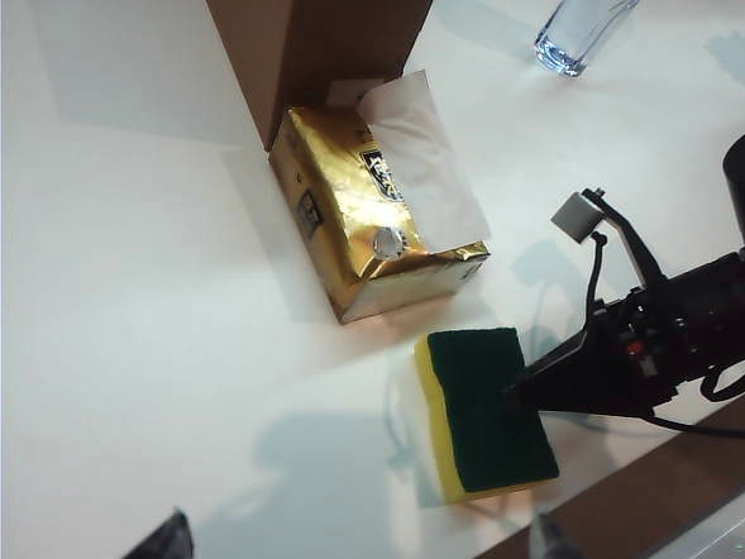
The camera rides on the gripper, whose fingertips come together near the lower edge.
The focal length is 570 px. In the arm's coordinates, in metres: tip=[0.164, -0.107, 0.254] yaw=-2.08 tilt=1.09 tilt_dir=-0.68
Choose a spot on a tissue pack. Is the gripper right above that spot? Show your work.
Tissue pack: pixel (376, 214)
Spot straight below the gripper: below the image
Error right in the image ~ 0.038 m
Error up in the image ~ 0.216 m
Image right, in the arm's axes = (cos(yaw), sin(yaw)) = (cos(-2.08), sin(-2.08)) = (-0.487, -0.873)
Image up, in the arm's axes = (-sin(yaw), cos(yaw)) = (0.873, -0.487)
Move = error right * image right + error up * image up = 0.038 * (-0.487, -0.873) + 0.216 * (0.873, -0.487) = (0.170, -0.138) m
Target = tip + move = (0.164, -0.107) + (0.170, -0.138) = (0.334, -0.245) m
Length of the move = sqrt(0.170**2 + (-0.138)**2) = 0.219 m
Lined up (within 0.02 m)? 0.219 >= 0.02, so no
